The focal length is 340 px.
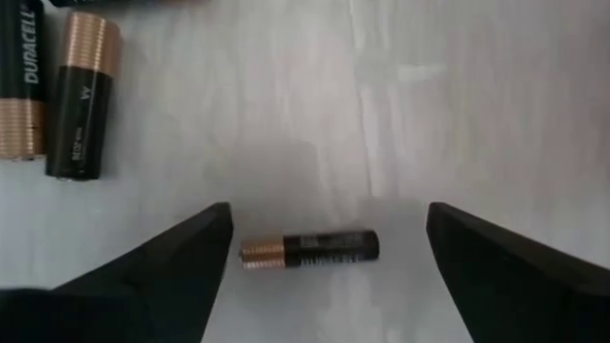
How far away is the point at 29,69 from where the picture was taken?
0.295ft

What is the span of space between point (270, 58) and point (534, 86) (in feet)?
0.291

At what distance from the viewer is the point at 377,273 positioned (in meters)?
0.106

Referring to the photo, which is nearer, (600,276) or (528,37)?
(600,276)

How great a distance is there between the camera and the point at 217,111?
0.333 ft

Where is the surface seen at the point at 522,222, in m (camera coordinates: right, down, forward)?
(0.073, 0.017, 0.114)

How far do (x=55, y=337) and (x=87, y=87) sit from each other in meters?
0.073

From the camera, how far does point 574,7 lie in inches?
4.45

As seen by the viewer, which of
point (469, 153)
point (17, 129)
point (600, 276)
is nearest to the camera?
point (600, 276)

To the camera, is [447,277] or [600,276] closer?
[600,276]

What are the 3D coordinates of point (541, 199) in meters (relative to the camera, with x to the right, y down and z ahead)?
(0.080, 0.010, 0.114)

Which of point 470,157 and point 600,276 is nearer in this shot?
point 600,276

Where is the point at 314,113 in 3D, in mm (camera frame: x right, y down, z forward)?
(3, -18, 105)

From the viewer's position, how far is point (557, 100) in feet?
0.375

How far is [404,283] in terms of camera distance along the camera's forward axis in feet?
0.352

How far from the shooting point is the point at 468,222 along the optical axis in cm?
8.9

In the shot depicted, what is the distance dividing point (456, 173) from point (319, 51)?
59 millimetres

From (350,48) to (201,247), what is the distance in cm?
7.4

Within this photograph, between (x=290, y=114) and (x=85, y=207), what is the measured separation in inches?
2.63

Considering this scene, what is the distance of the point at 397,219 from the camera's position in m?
0.107

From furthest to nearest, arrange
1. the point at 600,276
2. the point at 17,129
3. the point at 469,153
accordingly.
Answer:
the point at 469,153
the point at 17,129
the point at 600,276

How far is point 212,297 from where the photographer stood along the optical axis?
0.303 ft
